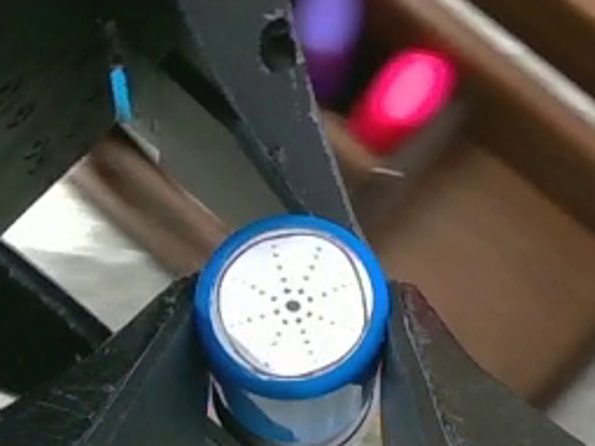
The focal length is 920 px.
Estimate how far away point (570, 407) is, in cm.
36.6
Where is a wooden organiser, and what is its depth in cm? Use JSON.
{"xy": [535, 230], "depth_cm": 29.6}
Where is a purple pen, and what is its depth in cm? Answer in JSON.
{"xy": [330, 5], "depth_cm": 27.8}
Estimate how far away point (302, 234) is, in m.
0.13
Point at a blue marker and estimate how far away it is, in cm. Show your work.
Location: (292, 293)
Edges: (201, 339), (383, 339)
Span in the image = 383 - 201 = 182 px
Actual span: about 2.5 cm
Distance from the camera = focal length * actual span / span in the image = 920 * 2.5 / 182 = 12.6 cm
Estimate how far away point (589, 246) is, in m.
0.29
